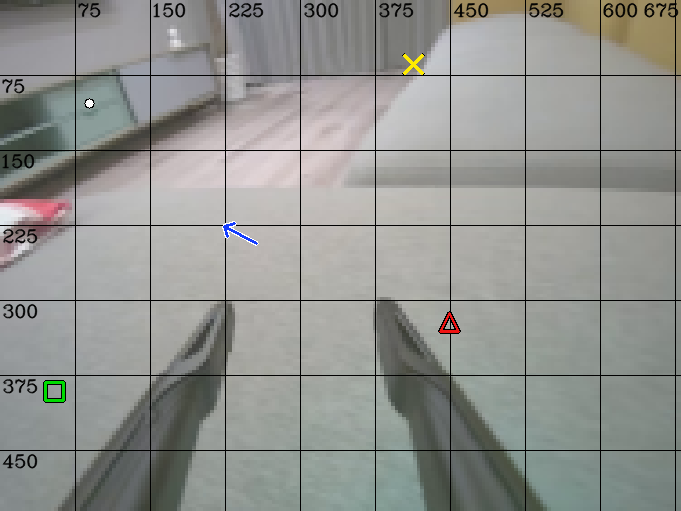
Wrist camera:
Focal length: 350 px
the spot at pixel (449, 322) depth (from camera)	187 millimeters
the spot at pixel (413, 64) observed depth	3327 millimeters
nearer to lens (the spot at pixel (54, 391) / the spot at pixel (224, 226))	the spot at pixel (54, 391)
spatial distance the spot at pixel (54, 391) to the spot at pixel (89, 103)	2238 millimeters
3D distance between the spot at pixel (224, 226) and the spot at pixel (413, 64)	3516 millimeters
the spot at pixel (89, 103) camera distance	1818 millimeters
